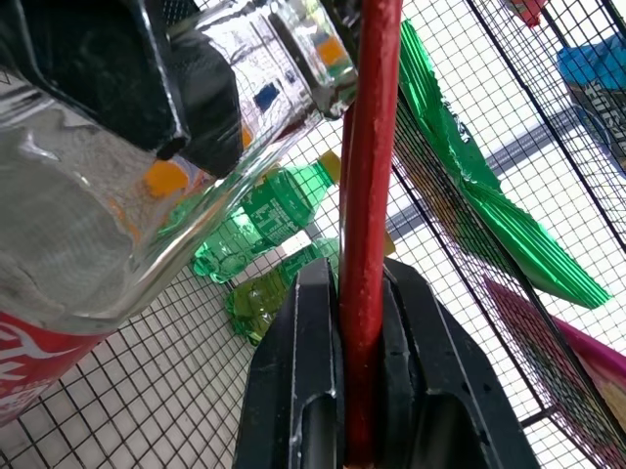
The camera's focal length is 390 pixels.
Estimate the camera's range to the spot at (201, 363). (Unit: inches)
10.4
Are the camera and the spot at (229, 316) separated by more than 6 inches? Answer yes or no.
yes
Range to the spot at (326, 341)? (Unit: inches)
2.5
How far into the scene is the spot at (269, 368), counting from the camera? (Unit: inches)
2.5
